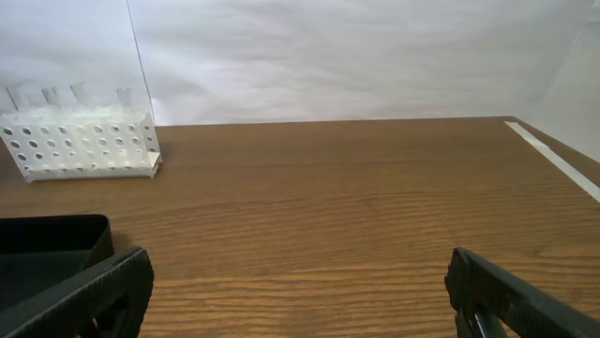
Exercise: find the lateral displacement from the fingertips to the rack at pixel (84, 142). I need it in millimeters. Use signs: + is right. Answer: -319
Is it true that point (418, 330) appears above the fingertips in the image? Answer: No.
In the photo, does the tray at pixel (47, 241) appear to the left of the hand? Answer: Yes.
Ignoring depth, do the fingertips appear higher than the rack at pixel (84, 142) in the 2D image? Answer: No.
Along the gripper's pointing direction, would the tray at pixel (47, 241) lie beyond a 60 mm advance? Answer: Yes.
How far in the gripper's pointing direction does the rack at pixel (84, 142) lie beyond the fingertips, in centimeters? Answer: 28.7
